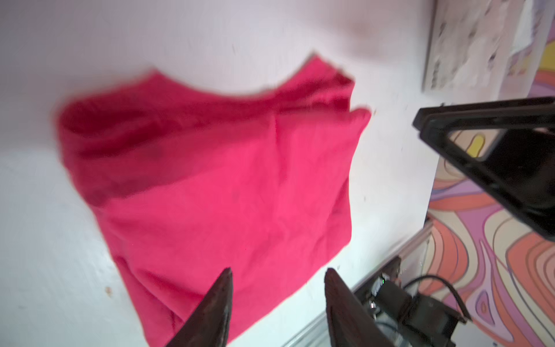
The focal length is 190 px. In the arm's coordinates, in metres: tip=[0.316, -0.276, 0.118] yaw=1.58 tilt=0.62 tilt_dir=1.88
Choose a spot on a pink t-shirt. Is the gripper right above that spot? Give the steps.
Pink t-shirt: pixel (225, 186)
Where the gripper would land: (219, 211)
Offset right in the picture ≈ 0.005 m
Offset up in the picture ≈ 0.020 m
Picture right, in the arm's axes = (cos(yaw), sin(yaw)) = (cos(1.58), sin(1.58)) = (-0.009, 1.000)
Picture up, in the arm's axes = (-sin(yaw), cos(yaw)) = (-1.000, -0.009)
Move = offset right * picture right + offset up * picture up = 0.005 * (-0.009, 1.000) + 0.020 * (-1.000, -0.009) = (-0.020, 0.005) m
New position = tip + move = (0.316, -0.276) + (-0.020, 0.005) = (0.296, -0.271) m
Distance to move = sqrt((-0.020)^2 + 0.005^2) = 0.021 m
Lined up (within 0.02 m)? 0.021 >= 0.02, so no
